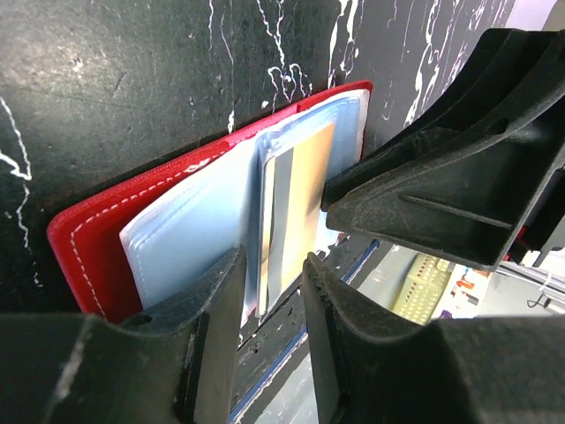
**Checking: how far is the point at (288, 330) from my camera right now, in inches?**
10.6 in

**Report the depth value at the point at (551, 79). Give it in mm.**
128 mm

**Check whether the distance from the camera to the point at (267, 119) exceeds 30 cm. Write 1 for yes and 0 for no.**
0

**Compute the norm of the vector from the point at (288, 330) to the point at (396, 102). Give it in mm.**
190 mm

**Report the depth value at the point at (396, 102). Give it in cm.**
25.2 cm

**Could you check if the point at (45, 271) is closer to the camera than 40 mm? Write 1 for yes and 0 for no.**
0

